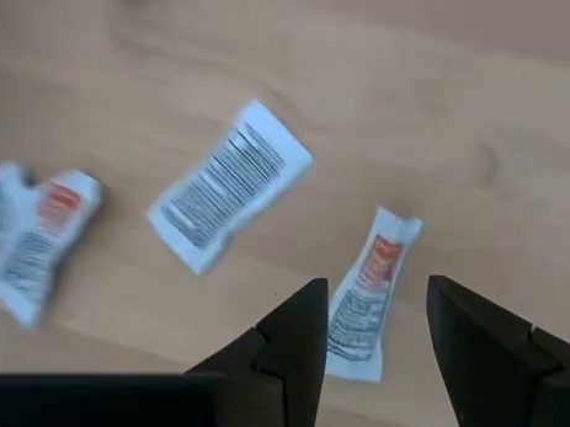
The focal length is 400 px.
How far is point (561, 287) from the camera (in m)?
0.139
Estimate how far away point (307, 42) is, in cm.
14.3
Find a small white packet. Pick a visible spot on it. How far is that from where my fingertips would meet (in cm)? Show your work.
Where the fingertips would meet: pixel (375, 292), depth ≈ 10.9 cm
Small white packet: pixel (56, 207), depth ≈ 15.3 cm
Ahead = object depth - fingertip depth = 15.3 - 10.9 = 4.4 cm
Right of the fingertips ≈ -11.9 cm
Down from the fingertips ≈ -2.5 cm
Total distance = √(ahead² + right² + down²) = √(4.4² + (-11.9)² + (-2.5)²) = 12.9 cm
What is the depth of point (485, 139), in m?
0.139
